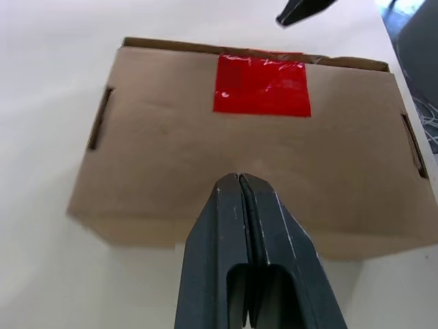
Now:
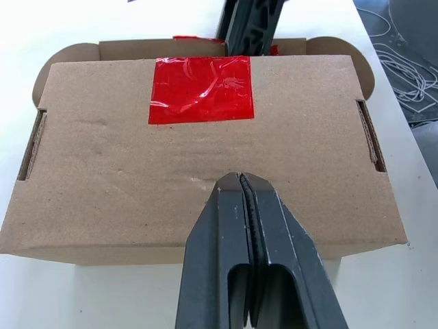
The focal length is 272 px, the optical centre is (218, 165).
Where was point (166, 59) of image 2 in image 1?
[229, 56]
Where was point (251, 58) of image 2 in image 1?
[307, 65]
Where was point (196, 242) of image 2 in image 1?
on the gripper
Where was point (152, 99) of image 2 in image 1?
[216, 89]
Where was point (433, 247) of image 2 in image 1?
out of view
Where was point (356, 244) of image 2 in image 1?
[395, 244]
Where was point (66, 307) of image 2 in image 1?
[97, 283]
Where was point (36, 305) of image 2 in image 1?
[67, 277]
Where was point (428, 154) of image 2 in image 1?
out of view
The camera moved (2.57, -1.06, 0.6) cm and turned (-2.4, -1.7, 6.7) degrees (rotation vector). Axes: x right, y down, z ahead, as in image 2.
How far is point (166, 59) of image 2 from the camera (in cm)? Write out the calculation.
Same point in image 1: (229, 56)
Lens distortion: small
With the camera's turn undone = (229, 56) rotated by (2.4, 1.7, -6.7) degrees = (224, 41)
Parallax in x = 224 − 166 = 58 px
Pixels from centre = 224 − 218 = 6 px
Depth = (focal length × move right − pixels from centre × move ahead) / parallax = (272 × 2.57 − 6 × 0.6) / 58 = (699.04 − 3.6) / 58 = 695.44 / 58 = 12.0 cm
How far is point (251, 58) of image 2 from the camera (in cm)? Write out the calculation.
Same point in image 1: (307, 65)
Lens distortion: small
With the camera's turn undone = (307, 65) rotated by (2.4, 1.7, -6.7) degrees = (304, 40)
Parallax in x = 304 − 251 = 53 px
Pixels from centre = 304 − 218 = 86 px
Depth = (focal length × move right − pixels from centre × move ahead) / parallax = (272 × 2.57 − 86 × 0.6) / 53 = (699.04 − 51.6) / 53 = 647.44 / 53 = 12.2 cm
